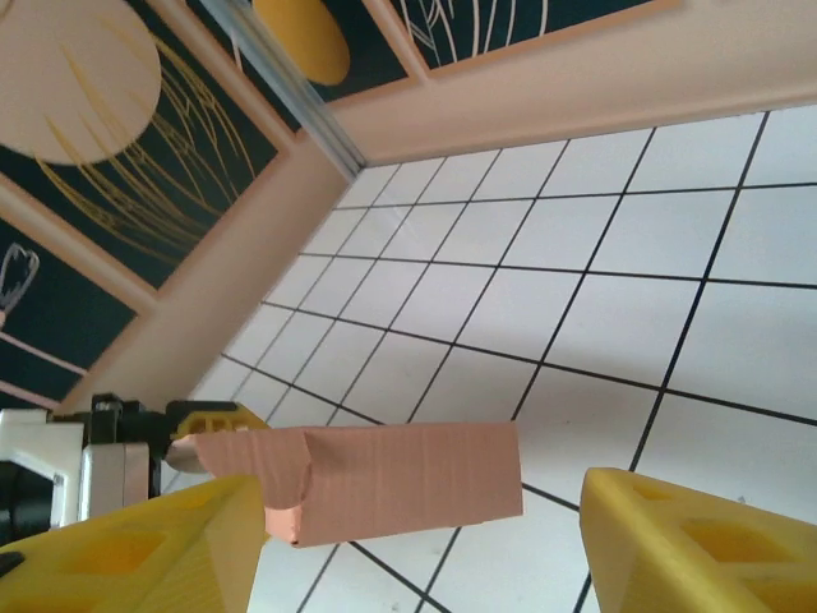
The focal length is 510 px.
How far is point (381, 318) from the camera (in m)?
0.592
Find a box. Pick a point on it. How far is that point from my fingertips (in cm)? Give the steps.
Where the fingertips would meet: at (419, 497), depth ≈ 9.3 cm
Box: at (396, 479), depth ≈ 19.3 cm
Ahead = object depth − fingertip depth = 19.3 − 9.3 = 10.0 cm
Right of the fingertips ≈ -0.7 cm
Down from the fingertips ≈ 3.0 cm
Distance = √(ahead² + right² + down²) = √(10.0² + (-0.7)² + 3.0²) = 10.5 cm
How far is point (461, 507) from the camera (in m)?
0.205
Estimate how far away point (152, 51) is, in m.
0.716
